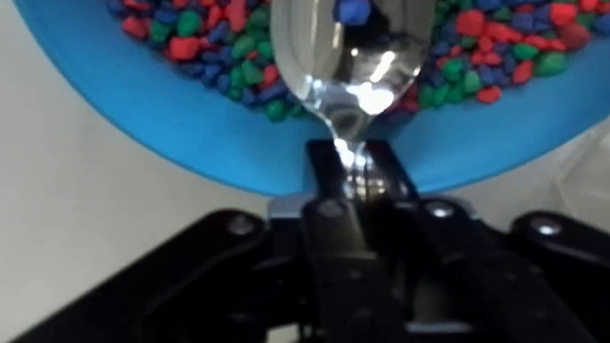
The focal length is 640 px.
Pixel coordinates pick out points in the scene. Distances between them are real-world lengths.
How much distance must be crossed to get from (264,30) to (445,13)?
5.2 cm

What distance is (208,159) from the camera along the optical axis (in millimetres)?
186

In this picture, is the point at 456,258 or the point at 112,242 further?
the point at 112,242

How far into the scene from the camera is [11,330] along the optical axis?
0.35m

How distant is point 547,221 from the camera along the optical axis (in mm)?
128

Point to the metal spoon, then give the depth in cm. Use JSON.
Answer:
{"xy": [325, 57], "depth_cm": 16.5}

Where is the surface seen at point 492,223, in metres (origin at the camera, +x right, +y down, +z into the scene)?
(0.082, 0.022, 0.299)

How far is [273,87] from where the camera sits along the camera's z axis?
0.642 feet

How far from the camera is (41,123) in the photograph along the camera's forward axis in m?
0.26

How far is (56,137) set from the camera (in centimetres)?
26.1

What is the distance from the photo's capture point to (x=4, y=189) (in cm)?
27.9

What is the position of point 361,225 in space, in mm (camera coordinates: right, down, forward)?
(11, 10, 131)

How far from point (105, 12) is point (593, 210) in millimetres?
227

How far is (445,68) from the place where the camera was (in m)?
0.19

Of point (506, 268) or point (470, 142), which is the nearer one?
point (506, 268)

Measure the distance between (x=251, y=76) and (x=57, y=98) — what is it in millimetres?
100

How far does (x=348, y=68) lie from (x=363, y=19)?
1.3 centimetres

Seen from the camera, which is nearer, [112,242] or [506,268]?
[506,268]
